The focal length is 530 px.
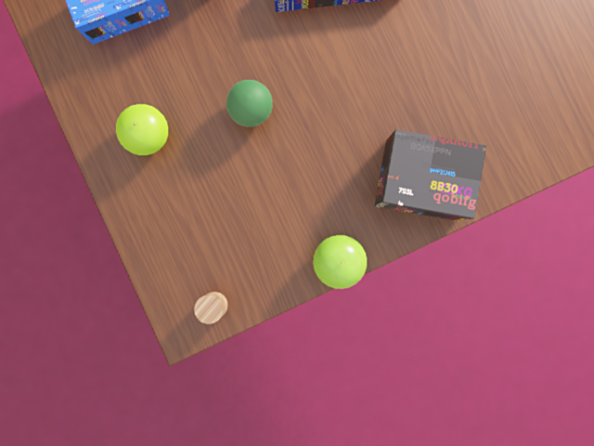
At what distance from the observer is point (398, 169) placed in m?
0.717

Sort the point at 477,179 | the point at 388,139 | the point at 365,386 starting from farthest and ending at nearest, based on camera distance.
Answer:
the point at 365,386 > the point at 388,139 > the point at 477,179

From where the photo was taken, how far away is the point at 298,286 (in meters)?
0.791

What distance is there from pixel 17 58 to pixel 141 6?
1088 mm

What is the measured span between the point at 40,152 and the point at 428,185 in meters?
1.315

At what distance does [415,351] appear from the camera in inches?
62.27

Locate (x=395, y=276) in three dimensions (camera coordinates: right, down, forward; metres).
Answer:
(0.297, 0.160, 1.591)

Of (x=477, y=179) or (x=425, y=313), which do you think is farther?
(x=425, y=313)

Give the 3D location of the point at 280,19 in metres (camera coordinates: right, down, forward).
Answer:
(-0.025, -0.310, 0.807)

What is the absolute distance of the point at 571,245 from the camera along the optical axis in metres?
1.594

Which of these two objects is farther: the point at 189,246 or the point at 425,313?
the point at 425,313

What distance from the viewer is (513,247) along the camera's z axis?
1.594m

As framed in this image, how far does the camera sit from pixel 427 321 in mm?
1585

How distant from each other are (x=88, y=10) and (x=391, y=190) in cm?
49.1

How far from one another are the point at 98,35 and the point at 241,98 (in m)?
0.247

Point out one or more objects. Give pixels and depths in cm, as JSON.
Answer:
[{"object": "cylinder", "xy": [211, 308], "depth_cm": 74.0}, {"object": "box", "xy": [431, 176], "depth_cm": 71.6}, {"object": "ball", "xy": [249, 103], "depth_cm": 73.6}]

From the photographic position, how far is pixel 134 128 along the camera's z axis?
2.406ft

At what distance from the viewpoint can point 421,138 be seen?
71.8cm
